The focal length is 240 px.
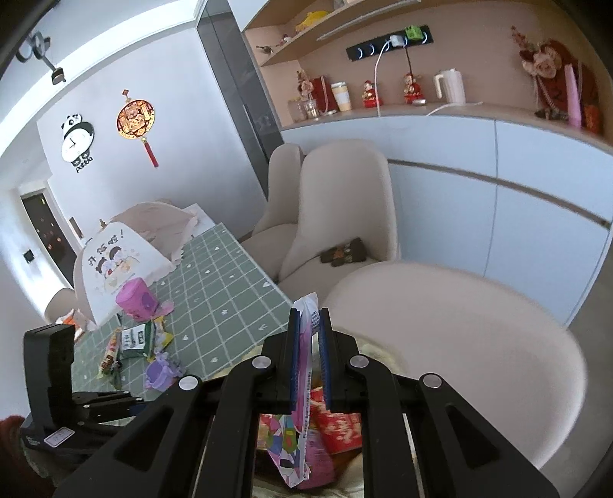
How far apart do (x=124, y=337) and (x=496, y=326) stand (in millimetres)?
658

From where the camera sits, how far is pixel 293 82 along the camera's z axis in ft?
4.102

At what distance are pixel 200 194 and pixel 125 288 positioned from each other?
184.0cm

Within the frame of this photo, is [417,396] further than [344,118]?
No

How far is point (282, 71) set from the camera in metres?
1.181

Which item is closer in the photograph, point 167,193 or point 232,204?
point 167,193

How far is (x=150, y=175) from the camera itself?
1718 mm

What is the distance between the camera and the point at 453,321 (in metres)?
0.189

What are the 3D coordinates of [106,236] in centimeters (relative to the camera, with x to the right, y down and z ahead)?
(-70.7, -7.3, 61.1)

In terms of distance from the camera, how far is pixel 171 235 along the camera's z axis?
2.759ft

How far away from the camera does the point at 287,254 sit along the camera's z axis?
3.544 feet

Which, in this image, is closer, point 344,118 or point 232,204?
point 344,118

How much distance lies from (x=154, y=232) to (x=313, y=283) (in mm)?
712

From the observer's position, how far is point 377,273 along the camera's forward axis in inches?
9.88

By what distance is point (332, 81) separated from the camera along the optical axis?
1119 mm

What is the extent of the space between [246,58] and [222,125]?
900 mm

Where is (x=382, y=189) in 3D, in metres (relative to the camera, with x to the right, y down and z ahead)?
(0.252, -0.228, 0.740)
